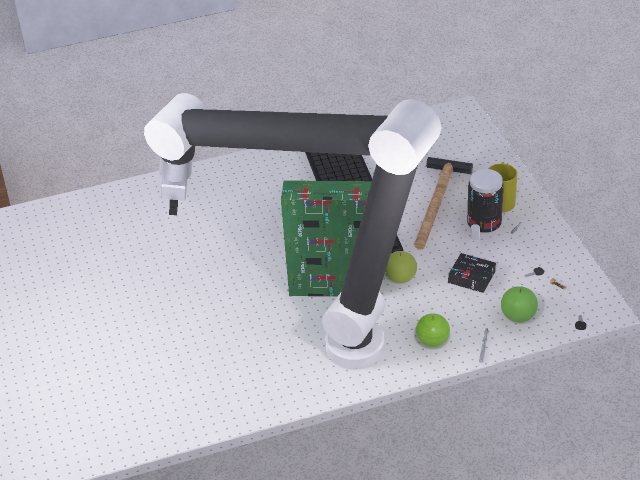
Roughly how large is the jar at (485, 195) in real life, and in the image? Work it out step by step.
True size ≈ 14.6 cm
Opposite edges: (484, 232), (486, 169)
Size in the image = sqrt((486 - 484)^2 + (232 - 169)^2) = 63 px
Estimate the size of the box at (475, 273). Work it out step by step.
True size ≈ 8.9 cm
Opposite edges: (452, 267), (491, 278)
Size in the image = sqrt((491 - 452)^2 + (278 - 267)^2) = 41 px
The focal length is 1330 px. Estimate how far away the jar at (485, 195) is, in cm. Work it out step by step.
Depth = focal length * true size / size in the image = 1330 * 14.6 / 63 = 308.2 cm
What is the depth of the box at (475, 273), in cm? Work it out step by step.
Depth = focal length * true size / size in the image = 1330 * 8.9 / 41 = 288.7 cm
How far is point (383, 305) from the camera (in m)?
2.75
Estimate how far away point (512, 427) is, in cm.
350.8
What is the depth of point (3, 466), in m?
2.62
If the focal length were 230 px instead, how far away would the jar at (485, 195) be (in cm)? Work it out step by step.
Depth = focal length * true size / size in the image = 230 * 14.6 / 63 = 53.3 cm
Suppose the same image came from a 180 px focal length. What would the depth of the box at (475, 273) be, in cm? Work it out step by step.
Depth = focal length * true size / size in the image = 180 * 8.9 / 41 = 39.1 cm
